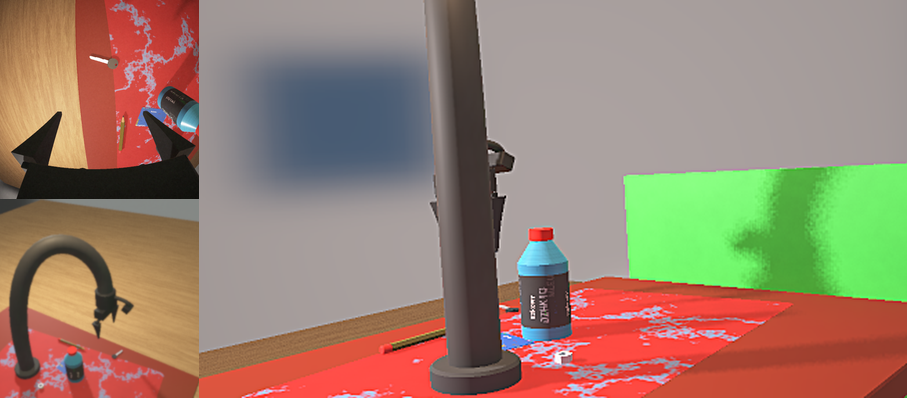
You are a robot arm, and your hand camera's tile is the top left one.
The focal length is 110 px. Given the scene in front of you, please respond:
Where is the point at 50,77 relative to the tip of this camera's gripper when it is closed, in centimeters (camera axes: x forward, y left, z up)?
(98.1, 53.3, 26.2)

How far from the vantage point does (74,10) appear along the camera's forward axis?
0.835m

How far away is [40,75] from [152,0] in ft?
3.996

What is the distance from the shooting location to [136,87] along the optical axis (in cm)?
22.0

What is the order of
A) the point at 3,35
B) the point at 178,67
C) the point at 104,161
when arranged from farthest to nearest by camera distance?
the point at 3,35
the point at 104,161
the point at 178,67

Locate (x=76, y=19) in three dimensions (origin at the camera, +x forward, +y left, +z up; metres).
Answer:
(0.157, 0.040, 0.140)

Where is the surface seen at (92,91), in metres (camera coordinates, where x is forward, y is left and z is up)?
(0.217, 0.013, 0.015)

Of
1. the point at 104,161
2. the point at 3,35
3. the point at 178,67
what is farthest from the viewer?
the point at 3,35

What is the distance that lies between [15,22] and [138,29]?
4.599 ft

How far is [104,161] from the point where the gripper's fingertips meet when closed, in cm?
26.6

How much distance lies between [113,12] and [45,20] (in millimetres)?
1115

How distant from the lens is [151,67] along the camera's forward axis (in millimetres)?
203

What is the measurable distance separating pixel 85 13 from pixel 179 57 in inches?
8.56

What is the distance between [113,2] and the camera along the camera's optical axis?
0.146 metres

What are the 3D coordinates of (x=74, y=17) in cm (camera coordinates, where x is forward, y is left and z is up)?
(87.0, 24.0, 81.1)

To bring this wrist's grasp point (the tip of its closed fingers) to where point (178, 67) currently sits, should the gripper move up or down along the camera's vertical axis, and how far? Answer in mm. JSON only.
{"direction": "up", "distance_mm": 91}

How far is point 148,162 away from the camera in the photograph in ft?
1.162

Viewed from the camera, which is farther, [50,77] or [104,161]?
[50,77]

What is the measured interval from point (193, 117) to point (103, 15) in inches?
9.09

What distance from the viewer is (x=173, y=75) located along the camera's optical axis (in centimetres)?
21.4

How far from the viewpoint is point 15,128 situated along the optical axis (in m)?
1.385

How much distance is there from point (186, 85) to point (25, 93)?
147.6cm

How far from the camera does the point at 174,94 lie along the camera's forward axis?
0.190m

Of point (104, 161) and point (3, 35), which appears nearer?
point (104, 161)

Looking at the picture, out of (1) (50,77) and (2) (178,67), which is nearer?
(2) (178,67)

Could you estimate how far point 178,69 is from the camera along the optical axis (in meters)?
0.207
